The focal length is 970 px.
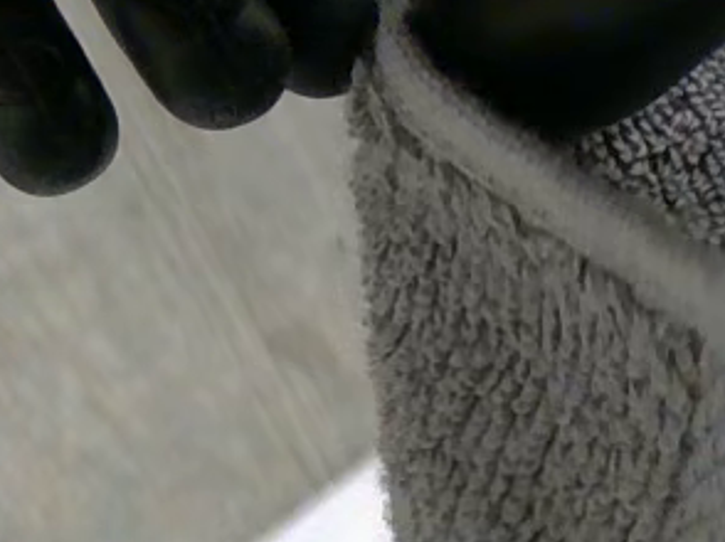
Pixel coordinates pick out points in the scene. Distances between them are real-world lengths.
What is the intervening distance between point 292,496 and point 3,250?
0.891ft

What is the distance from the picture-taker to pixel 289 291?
72.2cm

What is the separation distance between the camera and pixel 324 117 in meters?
0.732

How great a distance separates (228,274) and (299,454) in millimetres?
143

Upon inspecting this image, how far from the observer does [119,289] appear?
0.668 metres

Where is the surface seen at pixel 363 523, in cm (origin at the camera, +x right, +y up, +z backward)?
(0.0, -16.8, -66.9)

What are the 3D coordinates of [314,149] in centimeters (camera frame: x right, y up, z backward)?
(-3.7, 9.3, -72.8)

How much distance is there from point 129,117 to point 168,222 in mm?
80

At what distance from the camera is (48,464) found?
25.55 inches

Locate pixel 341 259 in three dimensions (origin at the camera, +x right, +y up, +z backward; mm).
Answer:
(-16, 10, -740)

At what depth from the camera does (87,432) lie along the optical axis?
0.660m

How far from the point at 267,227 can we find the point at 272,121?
0.260ft

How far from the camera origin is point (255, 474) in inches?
28.00

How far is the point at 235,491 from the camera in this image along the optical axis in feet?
2.312

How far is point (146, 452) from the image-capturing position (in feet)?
2.222

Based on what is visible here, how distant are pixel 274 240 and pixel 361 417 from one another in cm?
15.1

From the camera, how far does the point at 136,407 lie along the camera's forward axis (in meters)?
0.674
